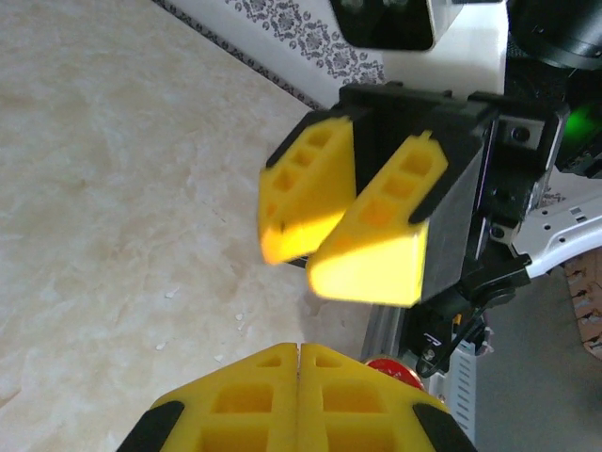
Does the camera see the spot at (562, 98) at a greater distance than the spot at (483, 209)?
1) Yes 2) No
1)
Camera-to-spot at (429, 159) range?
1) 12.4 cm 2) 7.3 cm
1)
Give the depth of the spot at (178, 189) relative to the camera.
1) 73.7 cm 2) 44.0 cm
2)
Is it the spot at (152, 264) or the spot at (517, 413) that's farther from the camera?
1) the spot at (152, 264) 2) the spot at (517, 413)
2)
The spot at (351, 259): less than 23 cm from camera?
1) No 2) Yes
2)
